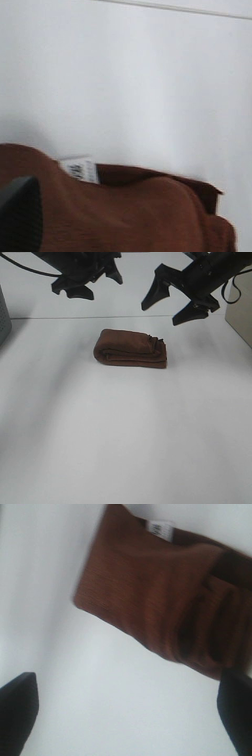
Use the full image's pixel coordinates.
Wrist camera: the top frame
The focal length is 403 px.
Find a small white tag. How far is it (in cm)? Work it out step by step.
Position in the image: (80, 169)
Edge pixels: (67, 172), (96, 168)
Span in pixels = √((96 − 67)² + (172 − 168)²) = 29 px
Real span ≈ 2.0 cm
Distance from the camera = focal length × real span ÷ span in pixels = 403 × 2.0 ÷ 29 = 27.8 cm
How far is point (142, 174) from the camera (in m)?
0.29
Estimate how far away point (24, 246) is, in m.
0.10
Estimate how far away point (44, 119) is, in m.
0.27
